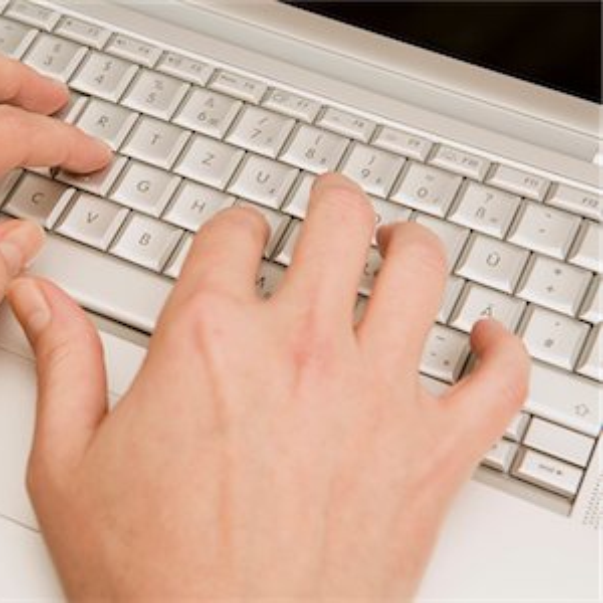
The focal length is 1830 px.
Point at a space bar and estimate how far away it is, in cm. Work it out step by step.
Position in the image: (103, 282)
Opposite edges: (39, 254), (161, 308)
Apparent size = √((161 − 39)² + (308 − 254)²) = 133 px
Real size ≈ 4.2 cm
Distance = focal length × real size ÷ apparent size = 1830 × 4.2 ÷ 133 = 57.8 cm
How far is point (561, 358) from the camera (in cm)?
55.8
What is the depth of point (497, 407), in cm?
52.9
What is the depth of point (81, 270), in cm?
57.9
